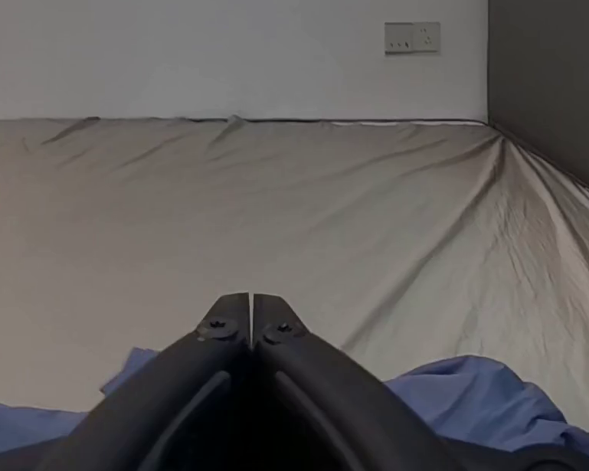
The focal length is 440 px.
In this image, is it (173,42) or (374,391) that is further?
(173,42)

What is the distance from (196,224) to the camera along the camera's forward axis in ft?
2.322

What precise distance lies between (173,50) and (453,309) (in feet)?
3.674

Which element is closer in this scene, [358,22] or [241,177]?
[241,177]

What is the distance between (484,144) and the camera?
3.450 feet

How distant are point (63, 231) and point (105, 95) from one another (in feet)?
2.639

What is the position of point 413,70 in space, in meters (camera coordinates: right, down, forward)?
(0.375, -0.487, 1.228)

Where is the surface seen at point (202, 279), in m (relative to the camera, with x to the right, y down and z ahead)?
(-0.119, 0.061, 0.570)

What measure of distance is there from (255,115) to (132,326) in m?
0.962

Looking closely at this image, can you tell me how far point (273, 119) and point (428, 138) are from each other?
48.5 centimetres

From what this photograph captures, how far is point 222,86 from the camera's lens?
4.162 feet

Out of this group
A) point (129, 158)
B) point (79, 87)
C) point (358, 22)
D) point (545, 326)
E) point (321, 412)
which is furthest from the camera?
point (79, 87)

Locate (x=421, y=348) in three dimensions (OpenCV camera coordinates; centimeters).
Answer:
(13.4, 12.4, 45.0)

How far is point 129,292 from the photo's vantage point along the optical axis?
1.766ft

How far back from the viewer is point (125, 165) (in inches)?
37.51

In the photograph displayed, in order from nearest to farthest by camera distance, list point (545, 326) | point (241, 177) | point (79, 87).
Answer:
point (545, 326) < point (241, 177) < point (79, 87)

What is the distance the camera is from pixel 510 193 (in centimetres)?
76.9

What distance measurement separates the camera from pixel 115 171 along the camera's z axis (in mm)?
914

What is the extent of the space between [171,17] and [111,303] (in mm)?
1002

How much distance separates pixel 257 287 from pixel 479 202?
0.440m

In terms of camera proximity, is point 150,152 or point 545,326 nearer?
point 545,326

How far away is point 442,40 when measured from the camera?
1.182 metres

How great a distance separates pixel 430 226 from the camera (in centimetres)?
68.1
